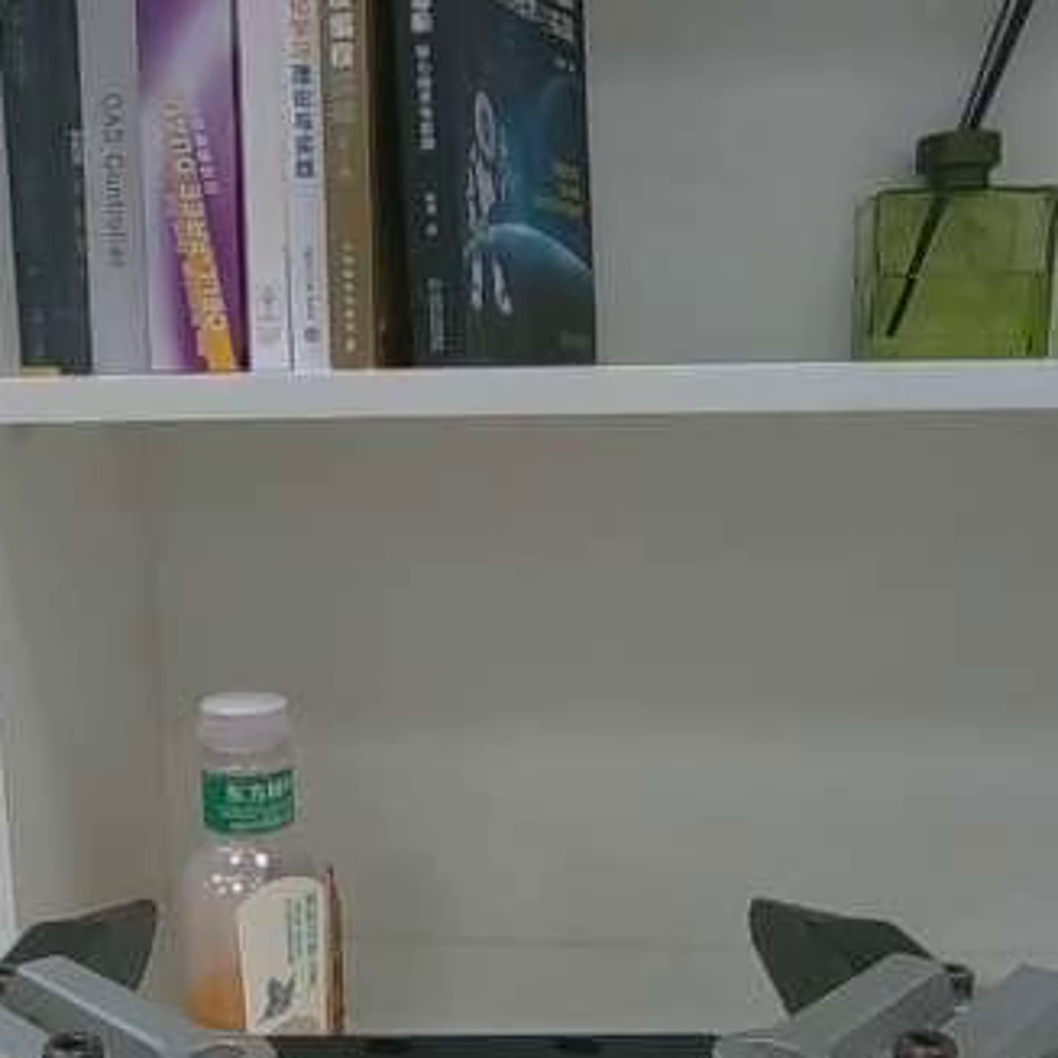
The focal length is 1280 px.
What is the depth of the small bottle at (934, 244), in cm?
62.4
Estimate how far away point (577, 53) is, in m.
0.66
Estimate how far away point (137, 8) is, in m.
0.54
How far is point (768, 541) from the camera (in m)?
0.72
